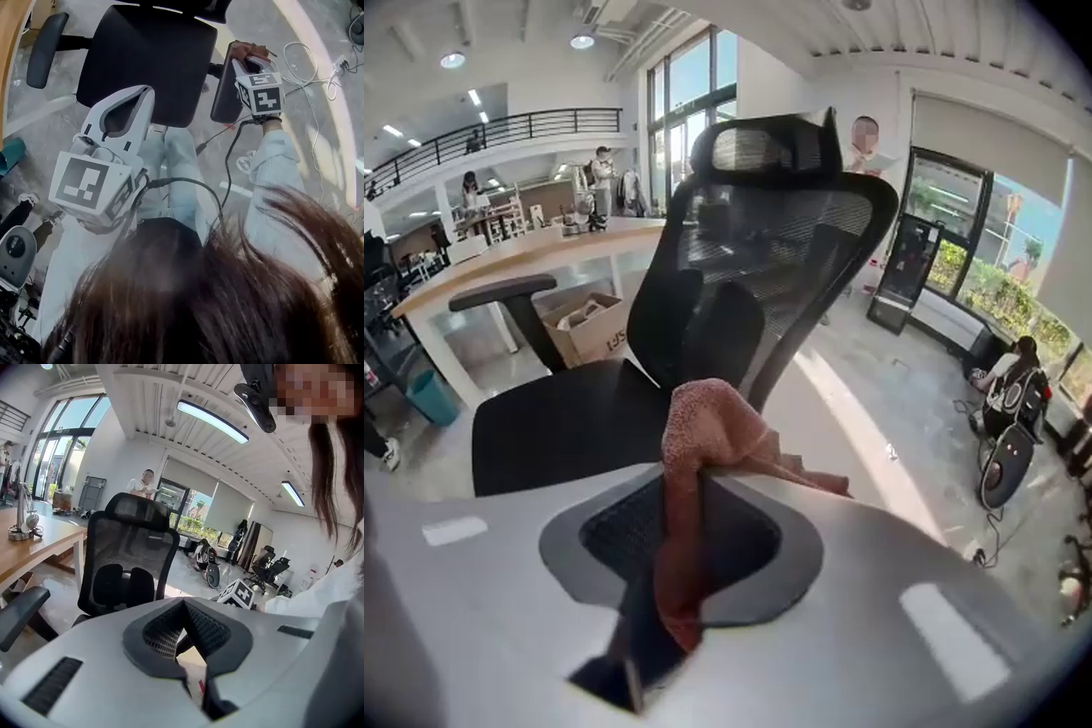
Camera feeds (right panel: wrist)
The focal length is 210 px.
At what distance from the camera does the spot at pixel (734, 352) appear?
40.8 cm.
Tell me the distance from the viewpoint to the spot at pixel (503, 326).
94.2 cm.
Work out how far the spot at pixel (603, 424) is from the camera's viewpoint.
39.4 cm.
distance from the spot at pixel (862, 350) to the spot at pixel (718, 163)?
170.9 cm.
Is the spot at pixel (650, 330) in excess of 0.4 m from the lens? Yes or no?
Yes.
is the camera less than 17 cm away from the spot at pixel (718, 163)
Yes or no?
No.
